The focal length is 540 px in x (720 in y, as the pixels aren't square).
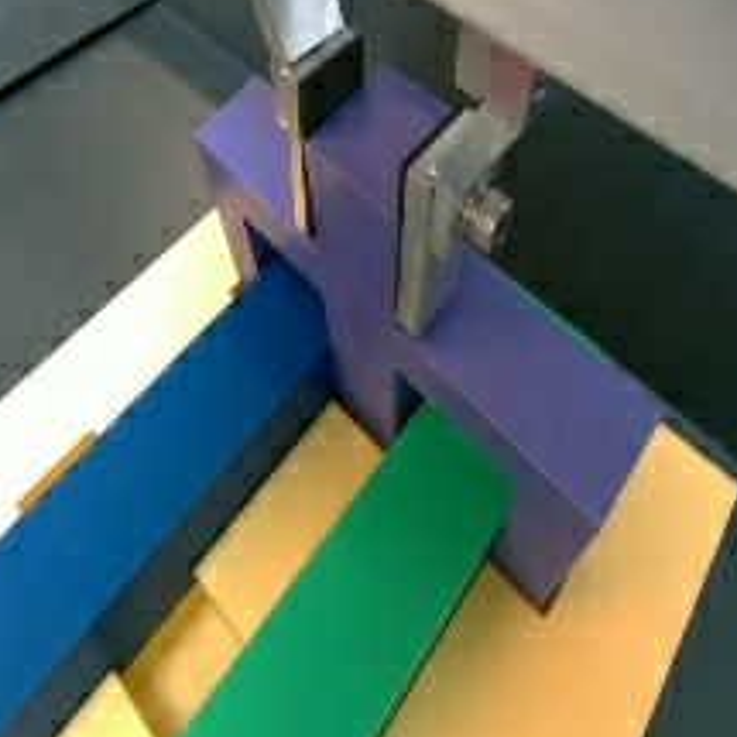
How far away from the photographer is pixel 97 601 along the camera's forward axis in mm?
147

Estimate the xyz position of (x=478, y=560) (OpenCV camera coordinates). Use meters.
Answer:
(0.032, 0.042, 0.159)

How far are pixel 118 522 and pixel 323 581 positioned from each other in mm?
63

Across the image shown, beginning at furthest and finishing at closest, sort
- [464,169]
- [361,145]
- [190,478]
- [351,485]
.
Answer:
[351,485]
[190,478]
[361,145]
[464,169]

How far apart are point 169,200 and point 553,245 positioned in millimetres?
229

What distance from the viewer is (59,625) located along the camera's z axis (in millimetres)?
143

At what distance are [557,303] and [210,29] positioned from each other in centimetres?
29.8

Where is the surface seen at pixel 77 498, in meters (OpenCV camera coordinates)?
(-0.089, 0.030, 0.159)

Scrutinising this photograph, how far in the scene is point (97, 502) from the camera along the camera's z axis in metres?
0.16

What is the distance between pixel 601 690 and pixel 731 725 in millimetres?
91

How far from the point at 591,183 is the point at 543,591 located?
0.518ft

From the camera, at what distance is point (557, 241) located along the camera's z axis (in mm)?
284

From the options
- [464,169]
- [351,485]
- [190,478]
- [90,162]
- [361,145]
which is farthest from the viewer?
[90,162]

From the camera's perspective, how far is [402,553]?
15.8cm

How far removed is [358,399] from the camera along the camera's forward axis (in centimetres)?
20.0

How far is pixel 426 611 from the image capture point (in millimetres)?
152

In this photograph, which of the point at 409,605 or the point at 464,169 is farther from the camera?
the point at 409,605

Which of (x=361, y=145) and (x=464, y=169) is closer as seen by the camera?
(x=464, y=169)

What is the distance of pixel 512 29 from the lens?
0.244 feet

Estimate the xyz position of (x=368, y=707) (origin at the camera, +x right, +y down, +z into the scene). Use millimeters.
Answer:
(0, 67, 140)

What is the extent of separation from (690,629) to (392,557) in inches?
6.12

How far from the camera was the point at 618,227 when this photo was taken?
0.854 ft

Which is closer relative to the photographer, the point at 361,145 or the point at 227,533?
the point at 361,145
